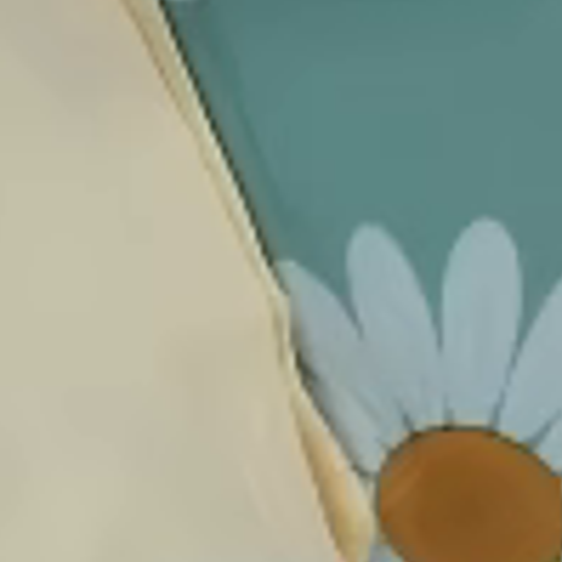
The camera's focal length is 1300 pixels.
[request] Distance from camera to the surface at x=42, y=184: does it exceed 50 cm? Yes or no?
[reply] no
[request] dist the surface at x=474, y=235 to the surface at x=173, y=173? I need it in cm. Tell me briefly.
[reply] 6.0 cm
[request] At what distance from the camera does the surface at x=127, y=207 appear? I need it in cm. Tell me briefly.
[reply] Roughly 26.5 cm from the viewpoint.
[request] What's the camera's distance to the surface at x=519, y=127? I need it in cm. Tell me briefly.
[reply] Estimated at 23.4 cm.
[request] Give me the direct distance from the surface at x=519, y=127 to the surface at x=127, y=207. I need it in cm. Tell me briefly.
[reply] The distance is about 8.0 cm.
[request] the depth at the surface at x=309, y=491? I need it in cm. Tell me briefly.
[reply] The surface at x=309, y=491 sits about 27.7 cm away.
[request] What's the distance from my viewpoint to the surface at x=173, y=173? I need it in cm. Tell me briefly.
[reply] Approximately 25.9 cm.
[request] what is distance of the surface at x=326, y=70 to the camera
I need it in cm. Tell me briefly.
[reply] Around 24.2 cm.
